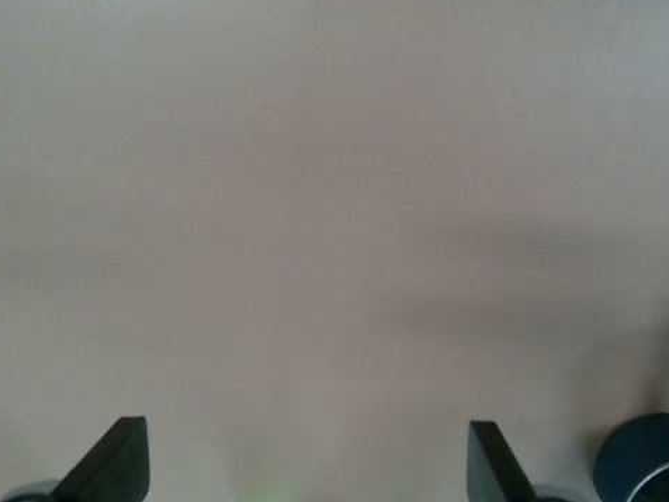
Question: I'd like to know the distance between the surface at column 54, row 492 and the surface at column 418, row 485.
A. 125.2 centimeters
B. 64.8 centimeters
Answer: B

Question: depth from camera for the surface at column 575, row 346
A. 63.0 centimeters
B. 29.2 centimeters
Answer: A

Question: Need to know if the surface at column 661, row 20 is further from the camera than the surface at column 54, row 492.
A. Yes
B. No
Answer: A

